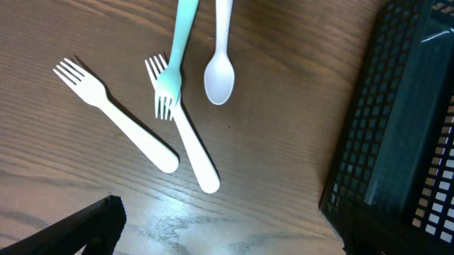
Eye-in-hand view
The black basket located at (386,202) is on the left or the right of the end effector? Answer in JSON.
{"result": "right"}

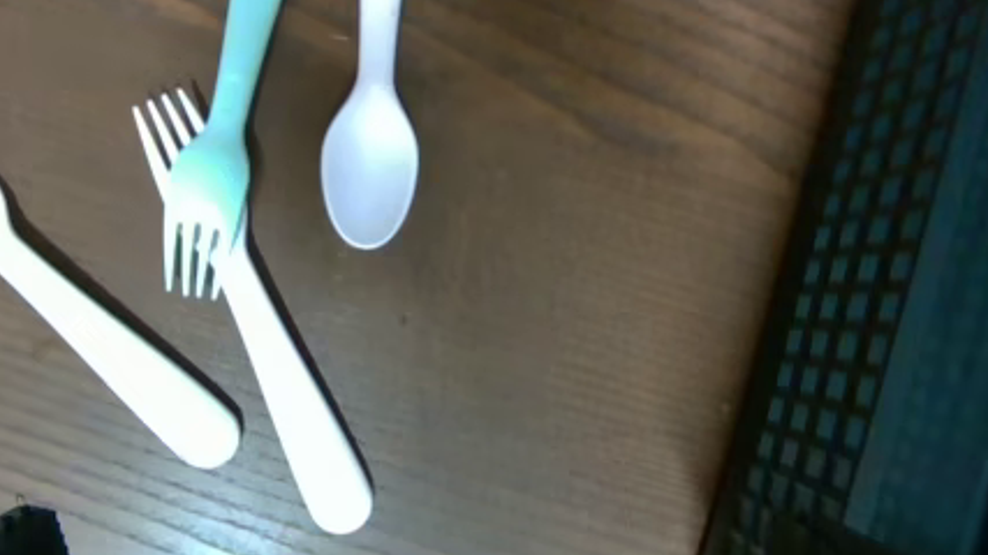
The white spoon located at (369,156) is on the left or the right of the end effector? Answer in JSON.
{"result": "left"}

